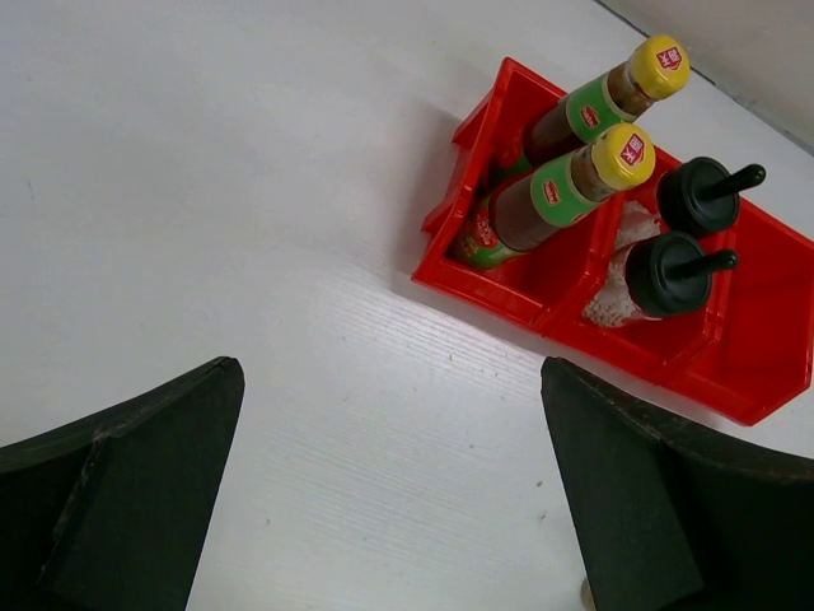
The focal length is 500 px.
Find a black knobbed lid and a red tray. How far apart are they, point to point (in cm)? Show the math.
Black knobbed lid: at (700, 200), depth ≈ 37.9 cm
Red tray: at (735, 355), depth ≈ 49.5 cm
Offset in the image plane ≈ 16.6 cm
Depth offset = 49.5 - 37.9 = 11.6 cm
Total distance = sqrt(offset in the image plane^2 + depth offset^2) = sqrt(16.6^2 + 11.6^2) = 20.3 cm
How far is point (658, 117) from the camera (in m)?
0.53
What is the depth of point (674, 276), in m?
0.36
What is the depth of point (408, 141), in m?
0.42
